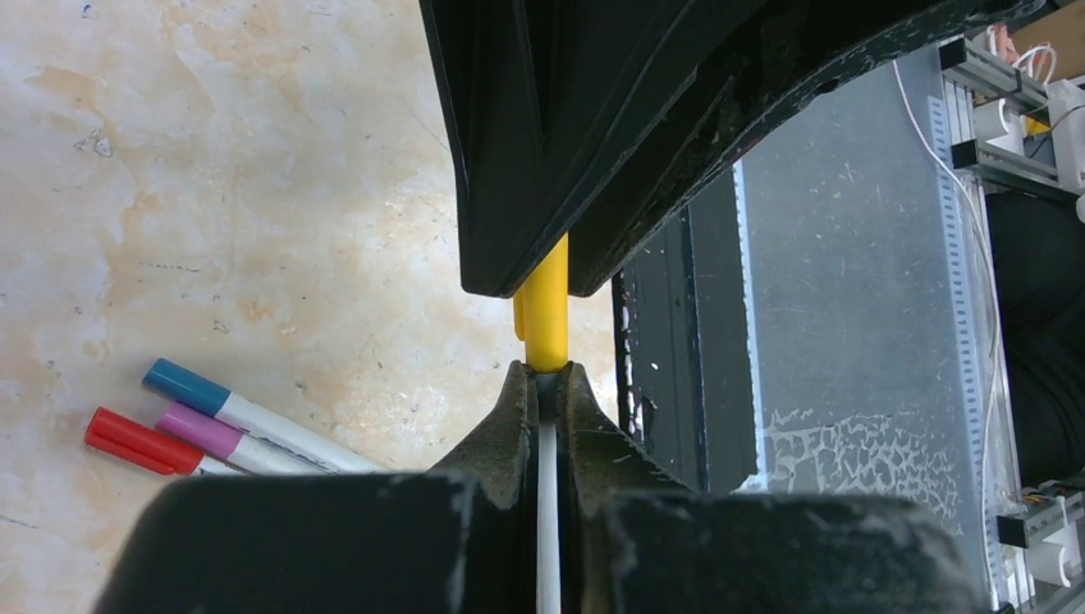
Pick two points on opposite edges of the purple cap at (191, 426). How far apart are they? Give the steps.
Real span ≈ 2.9 cm
Edge pixels: (166, 413), (234, 448)
Span in pixels = √((234 - 166)² + (448 - 413)²) = 76 px
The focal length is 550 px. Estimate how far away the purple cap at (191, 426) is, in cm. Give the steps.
Distance = focal length × real span / span in pixels = 550 × 2.9 / 76 = 21.0 cm
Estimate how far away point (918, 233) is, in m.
0.59
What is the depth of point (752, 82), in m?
0.12
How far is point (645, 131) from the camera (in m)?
0.10
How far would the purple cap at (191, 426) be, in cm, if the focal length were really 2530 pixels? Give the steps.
Distance = focal length × real span / span in pixels = 2530 × 2.9 / 76 = 96.5 cm
